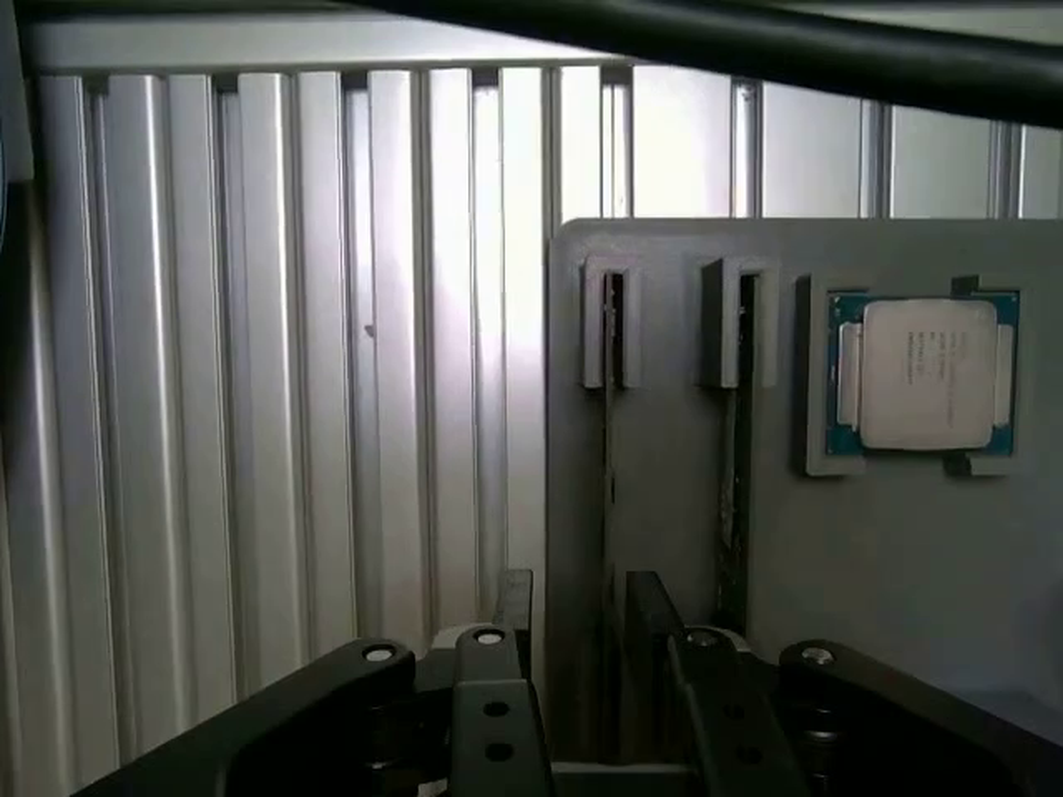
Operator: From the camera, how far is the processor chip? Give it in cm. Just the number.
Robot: 18.1
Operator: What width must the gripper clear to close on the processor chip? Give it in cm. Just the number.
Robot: 3.9
